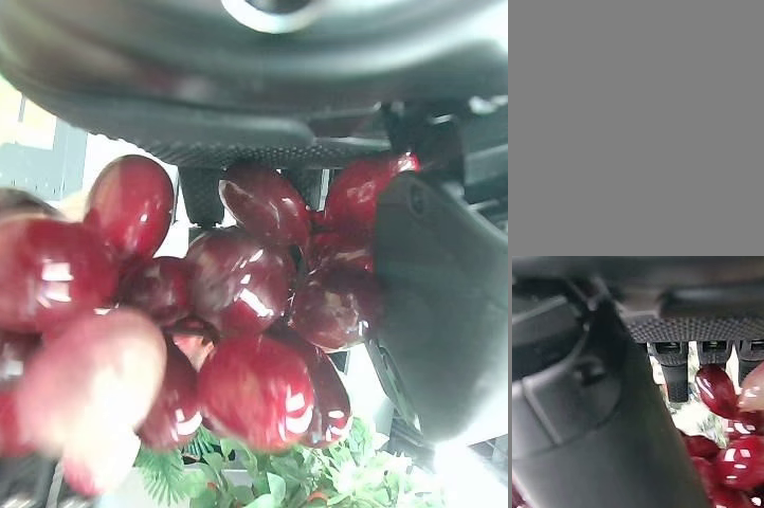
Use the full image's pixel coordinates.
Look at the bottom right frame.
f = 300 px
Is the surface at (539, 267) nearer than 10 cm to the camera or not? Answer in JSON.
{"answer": true}
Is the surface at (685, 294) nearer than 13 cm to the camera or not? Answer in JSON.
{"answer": true}
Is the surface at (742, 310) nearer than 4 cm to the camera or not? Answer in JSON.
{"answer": false}
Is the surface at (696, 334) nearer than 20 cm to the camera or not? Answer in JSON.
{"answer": true}
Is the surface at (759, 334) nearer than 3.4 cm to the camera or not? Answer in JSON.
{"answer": false}
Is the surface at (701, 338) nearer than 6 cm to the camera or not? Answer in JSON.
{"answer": false}
